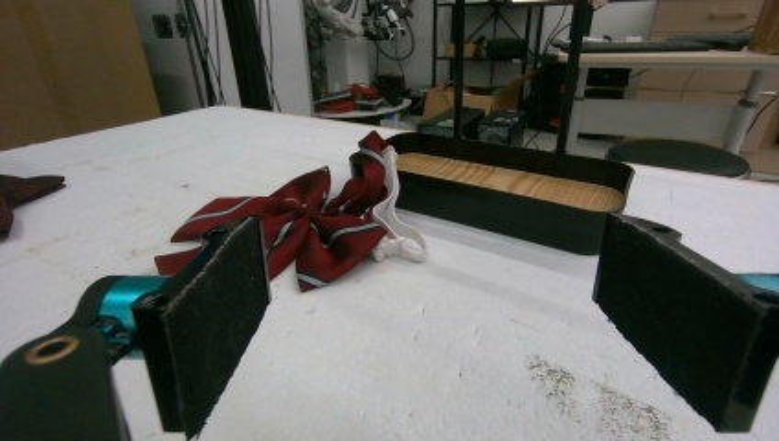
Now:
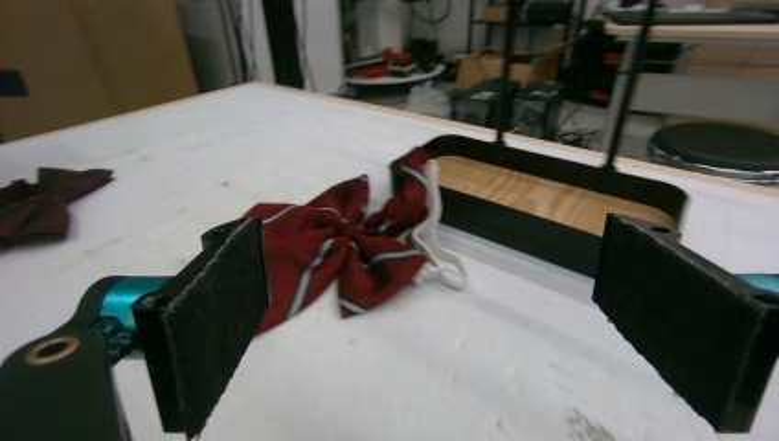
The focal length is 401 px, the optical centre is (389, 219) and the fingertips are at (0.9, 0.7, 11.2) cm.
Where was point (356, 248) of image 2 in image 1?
[316, 229]
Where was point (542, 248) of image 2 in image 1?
[502, 224]
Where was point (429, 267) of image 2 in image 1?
[388, 240]
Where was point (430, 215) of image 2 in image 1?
[389, 194]
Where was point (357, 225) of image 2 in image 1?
[317, 210]
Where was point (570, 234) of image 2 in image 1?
[527, 207]
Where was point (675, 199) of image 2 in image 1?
[622, 176]
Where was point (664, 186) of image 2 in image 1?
[612, 164]
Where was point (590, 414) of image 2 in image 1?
[550, 359]
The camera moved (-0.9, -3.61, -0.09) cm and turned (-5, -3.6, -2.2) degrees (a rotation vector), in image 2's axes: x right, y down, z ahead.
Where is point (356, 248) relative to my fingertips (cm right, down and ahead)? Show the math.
In image 1: (316, 229)
Lens distortion: small
Corrected for the turn = (316, 229) rotated by (5, 3.6, 2.2) degrees = (342, 192)
Shift in y = 192 - 248 = -56 px
Pixels from centre = 192 - 219 = -27 px
Depth = (focal length * move down - pixels from centre * move ahead) / shift = (401 * (-3.61) - (-27) * (-0.09)) / (-56) = (-1447.61 - 2.43) / (-56) = -1450.04 / (-56) = 25.9 cm
Right of the camera = (x - centre x) * depth / focal length = (356 - 389) * 25.9 / 401 = -2.1 cm
Down from the camera = (y - centre y) * depth / focal length = (248 - 219) * 25.9 / 401 = 1.9 cm
From the fingertips = (right, down, depth) - fingertips = (-2.1, 1.9, 25.9) - (0.9, 0.7, 11.2) = (-3.0, 1.2, 14.7) cm
Between the fingers? no
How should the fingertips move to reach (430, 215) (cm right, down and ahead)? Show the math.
In image 1: (389, 194)
Lens distortion: small
Corrected for the turn = (389, 194) rotated by (5, 3.6, 2.2) degrees = (416, 159)
Shift in y = 159 - 215 = -56 px
Pixels from centre = 159 - 219 = -60 px
Depth = (focal length * move down - pixels from centre * move ahead) / shift = (401 * (-3.61) - (-60) * (-0.09)) / (-56) = (-1447.61 - 5.4) / (-56) = -1453.01 / (-56) = 25.9 cm
Right of the camera = (x - centre x) * depth / focal length = (430 - 389) * 25.9 / 401 = 2.6 cm
Down from the camera = (y - centre y) * depth / focal length = (215 - 219) * 25.9 / 401 = -0.3 cm
From the fingertips = (right, down, depth) - fingertips = (2.6, -0.3, 25.9) - (0.9, 0.7, 11.2) = (1.7, -1.0, 14.7) cm
Between the fingers? no
